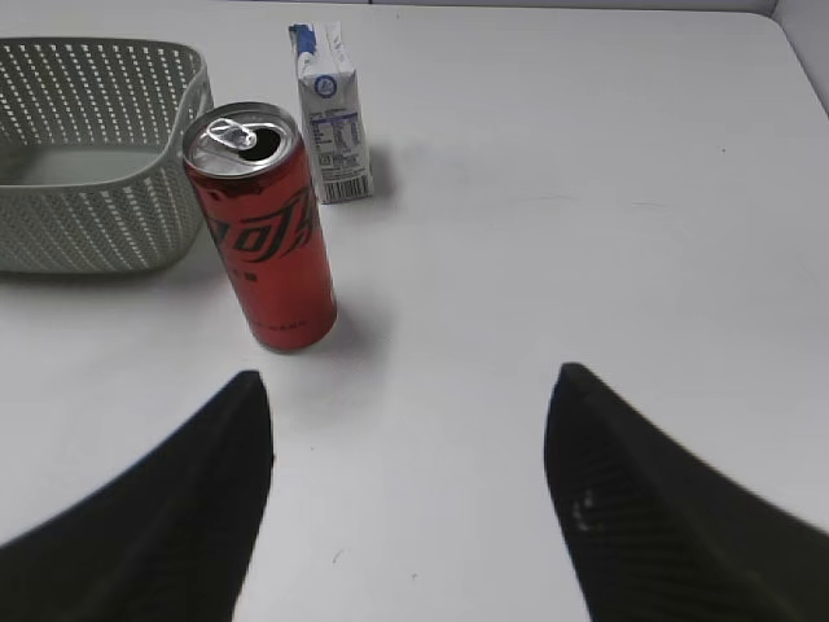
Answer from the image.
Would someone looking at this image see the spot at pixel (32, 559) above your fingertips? no
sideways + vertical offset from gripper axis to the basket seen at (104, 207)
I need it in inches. left: 6.6 in; down: 1.4 in
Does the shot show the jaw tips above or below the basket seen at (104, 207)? below
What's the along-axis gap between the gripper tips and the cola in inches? 7.5 in
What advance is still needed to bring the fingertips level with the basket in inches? 9.8 in
